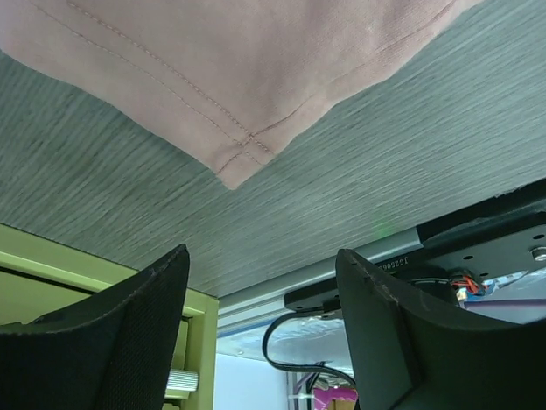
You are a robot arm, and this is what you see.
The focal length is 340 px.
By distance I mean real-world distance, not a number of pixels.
| measured distance the spot at <143, 239> to the spot at <138, 10> | 14.3 centimetres |
| farther from camera (the spot at <138, 10> vs the spot at <143, 239>) | the spot at <143, 239> |
| the spot at <73, 243> range from camera | 21.2 centimetres |
| the spot at <355, 236> → the spot at <279, 187> length | 7.3 centimetres |
| the spot at <279, 187> range from camera | 17.1 centimetres |
